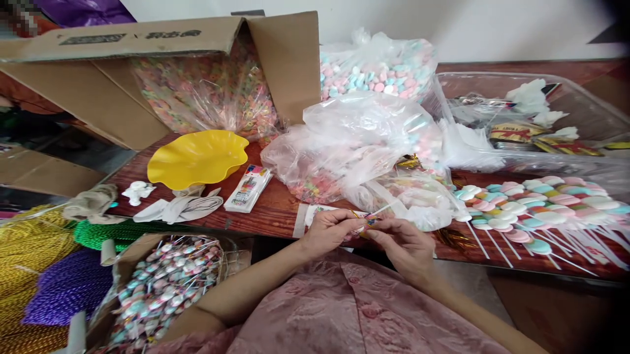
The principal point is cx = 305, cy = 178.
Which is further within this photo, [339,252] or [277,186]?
[277,186]

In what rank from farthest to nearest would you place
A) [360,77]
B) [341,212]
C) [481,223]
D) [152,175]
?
[360,77] → [152,175] → [481,223] → [341,212]

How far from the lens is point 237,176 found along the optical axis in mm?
460

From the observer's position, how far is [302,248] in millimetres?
240

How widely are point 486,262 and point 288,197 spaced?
0.440 m

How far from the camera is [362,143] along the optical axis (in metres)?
0.435

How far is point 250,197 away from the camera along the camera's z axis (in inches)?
14.54

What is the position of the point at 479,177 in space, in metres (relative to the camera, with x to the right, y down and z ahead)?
(0.462, -0.004, 0.410)

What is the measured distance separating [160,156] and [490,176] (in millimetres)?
904

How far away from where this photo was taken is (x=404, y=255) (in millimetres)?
215

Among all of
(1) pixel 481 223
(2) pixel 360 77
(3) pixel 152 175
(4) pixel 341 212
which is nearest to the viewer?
(4) pixel 341 212

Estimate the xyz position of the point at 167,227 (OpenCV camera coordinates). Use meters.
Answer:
(-0.668, 0.314, 0.747)

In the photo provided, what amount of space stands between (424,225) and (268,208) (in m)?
0.345

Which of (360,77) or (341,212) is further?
(360,77)

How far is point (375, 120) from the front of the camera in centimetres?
32.2

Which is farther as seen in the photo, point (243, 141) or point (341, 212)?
point (243, 141)

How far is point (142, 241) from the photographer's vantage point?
57.6 centimetres

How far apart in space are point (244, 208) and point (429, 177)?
17.18 inches

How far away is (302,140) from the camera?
33.2 cm

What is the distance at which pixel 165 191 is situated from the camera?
0.453 meters

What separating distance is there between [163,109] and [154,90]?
2.55 inches

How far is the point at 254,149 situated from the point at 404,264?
0.524 meters

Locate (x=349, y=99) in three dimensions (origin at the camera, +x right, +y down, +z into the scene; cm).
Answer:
(9.2, -22.2, 32.6)
